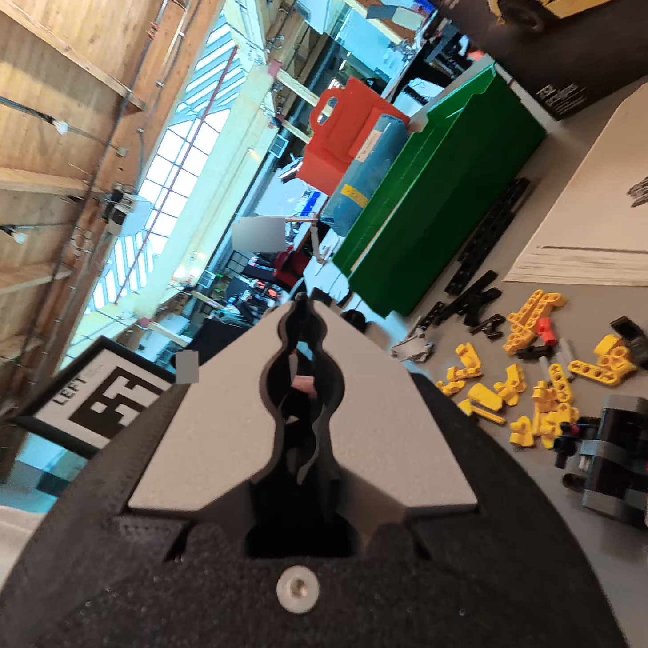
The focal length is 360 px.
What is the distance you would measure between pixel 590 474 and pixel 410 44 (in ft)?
14.106

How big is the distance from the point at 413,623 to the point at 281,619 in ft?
0.056

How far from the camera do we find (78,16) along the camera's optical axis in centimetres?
336.9

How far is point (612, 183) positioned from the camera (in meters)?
0.306

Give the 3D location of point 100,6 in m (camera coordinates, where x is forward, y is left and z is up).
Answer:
(3.577, 2.222, 3.071)

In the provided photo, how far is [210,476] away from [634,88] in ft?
1.566

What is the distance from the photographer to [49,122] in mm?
3632

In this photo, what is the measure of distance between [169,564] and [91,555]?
0.049 feet

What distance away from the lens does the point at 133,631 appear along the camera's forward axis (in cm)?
4.2

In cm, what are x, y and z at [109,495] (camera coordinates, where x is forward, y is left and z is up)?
(6.2, 4.0, -3.2)

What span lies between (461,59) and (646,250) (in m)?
4.302

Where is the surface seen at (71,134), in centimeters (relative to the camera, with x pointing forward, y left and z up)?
(403.2, 289.9, 210.4)

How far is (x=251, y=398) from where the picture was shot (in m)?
0.086

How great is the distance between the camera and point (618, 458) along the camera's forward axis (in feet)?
0.561

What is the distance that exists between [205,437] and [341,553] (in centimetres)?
17.1

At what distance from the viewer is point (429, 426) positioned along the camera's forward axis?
80 millimetres

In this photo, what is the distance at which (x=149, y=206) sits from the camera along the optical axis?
4.763 metres

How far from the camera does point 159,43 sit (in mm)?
4394
